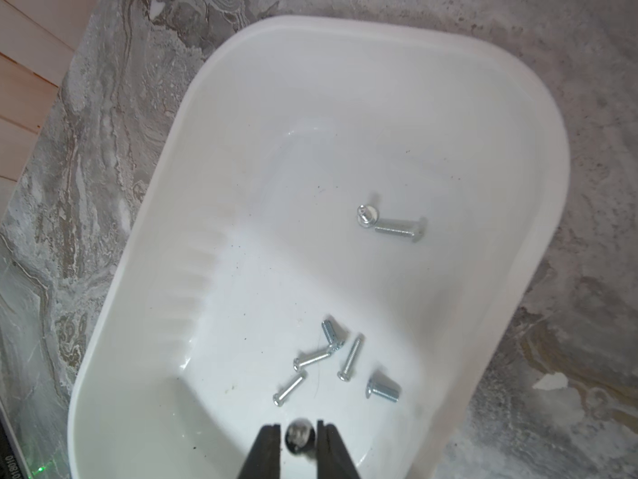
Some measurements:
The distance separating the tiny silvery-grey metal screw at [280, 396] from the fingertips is 89 millimetres.
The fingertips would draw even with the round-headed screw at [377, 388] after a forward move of 54 millimetres.
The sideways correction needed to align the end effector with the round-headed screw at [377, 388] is 39 millimetres right.
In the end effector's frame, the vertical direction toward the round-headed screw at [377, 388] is down.
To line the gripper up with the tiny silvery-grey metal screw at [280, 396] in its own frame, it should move 13 millimetres left and 57 millimetres down.
